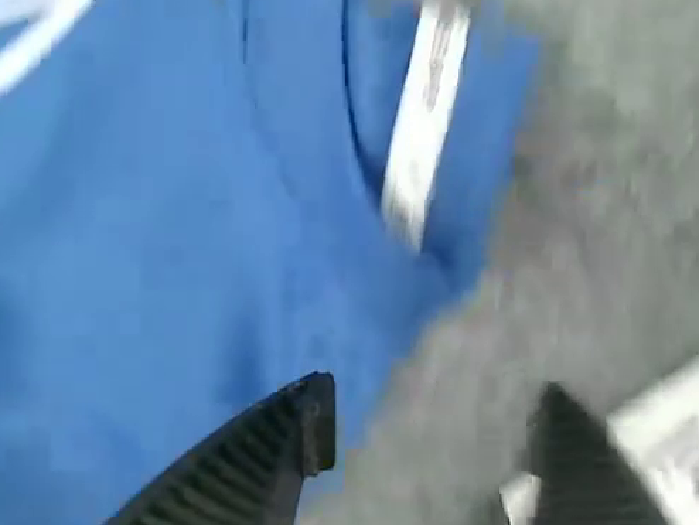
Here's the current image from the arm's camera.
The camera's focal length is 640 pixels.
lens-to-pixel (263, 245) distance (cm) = 18
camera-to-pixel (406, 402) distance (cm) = 19
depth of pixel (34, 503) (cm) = 20
